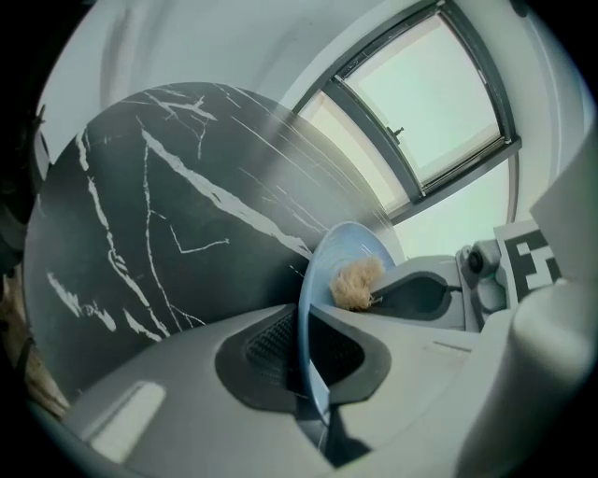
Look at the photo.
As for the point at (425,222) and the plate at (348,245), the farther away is the point at (425,222).
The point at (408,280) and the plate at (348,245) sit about 83 millimetres from each other.
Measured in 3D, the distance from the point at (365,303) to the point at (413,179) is 950 millimetres.
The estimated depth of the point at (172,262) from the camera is 71 millimetres.
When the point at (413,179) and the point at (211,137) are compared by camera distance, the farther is the point at (413,179).
